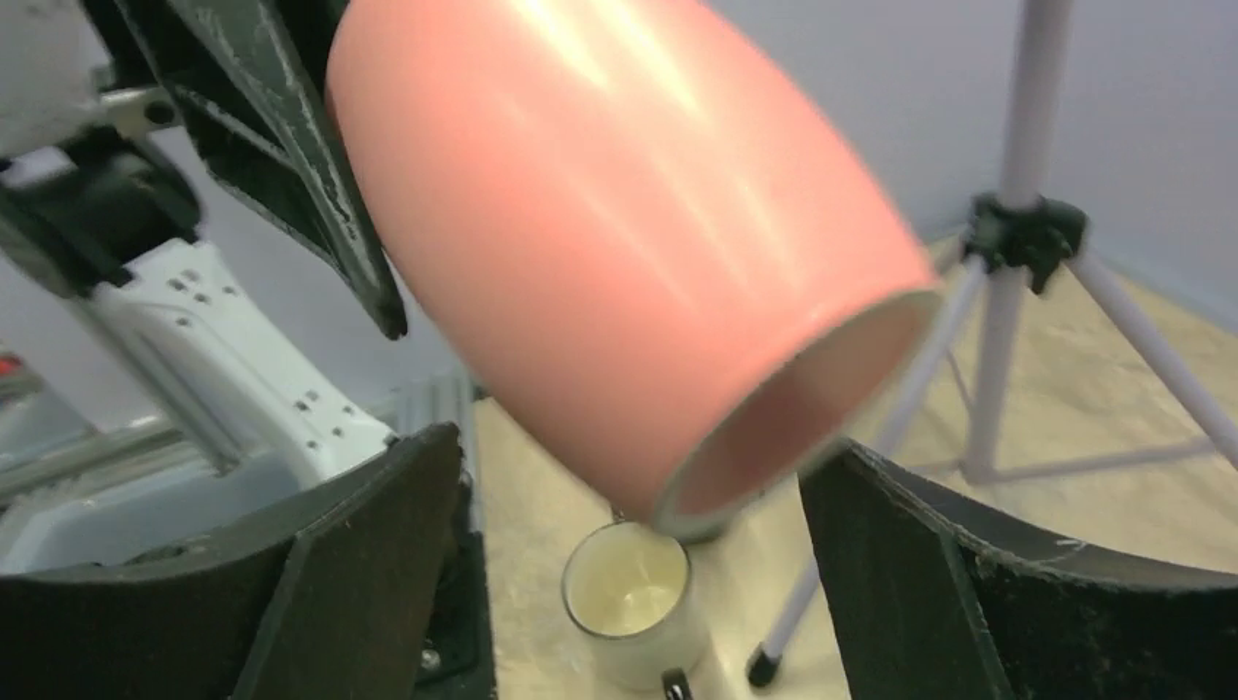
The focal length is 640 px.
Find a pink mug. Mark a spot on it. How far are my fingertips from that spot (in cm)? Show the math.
Where the fingertips would meet: at (622, 471), depth ≈ 14.8 cm
Pink mug: at (659, 258), depth ≈ 8.4 cm
Forward = object depth - fingertip depth = 8.4 - 14.8 = -6.4 cm
Right of the fingertips ≈ 0.6 cm
Down from the fingertips ≈ -3.9 cm
Straight-line distance = √(forward² + right² + down²) = √((-6.4)² + 0.6² + (-3.9)²) = 7.5 cm
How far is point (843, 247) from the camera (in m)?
0.084
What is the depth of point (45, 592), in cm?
4.3
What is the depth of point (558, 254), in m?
0.090
